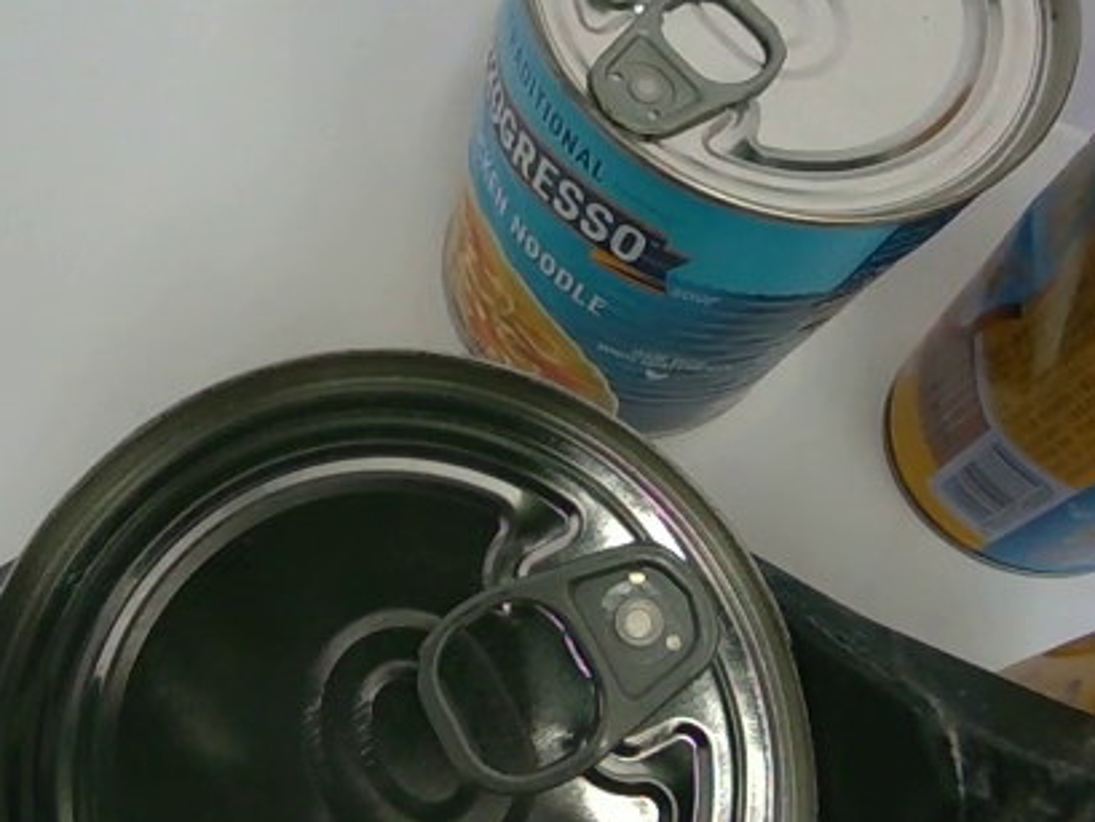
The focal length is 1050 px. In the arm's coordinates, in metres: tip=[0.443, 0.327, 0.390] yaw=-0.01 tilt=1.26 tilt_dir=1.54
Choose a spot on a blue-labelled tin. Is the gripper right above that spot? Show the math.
Blue-labelled tin: at (791, 25)
Where the gripper would land: (387, 544)
Gap right in the picture ≈ 0.059 m
Gap up in the picture ≈ 0.074 m
Picture right, in the arm's axes = (cos(yaw), sin(yaw)) = (cos(-0.01), sin(-0.01)) = (1.000, -0.010)
Picture up, in the arm's axes = (-sin(yaw), cos(yaw)) = (0.010, 1.000)
Move = gap right × picture right + gap up × picture up = 0.059 × (1.000, -0.010) + 0.074 × (0.010, 1.000) = (0.060, 0.073) m
Goal = tip + move = (0.443, 0.327) + (0.060, 0.073) = (0.503, 0.400) m
Distance to move = √(0.060² + 0.073²) = 0.094 m
Lined up (within 0.02 m)? 0.094 ≥ 0.02, so no
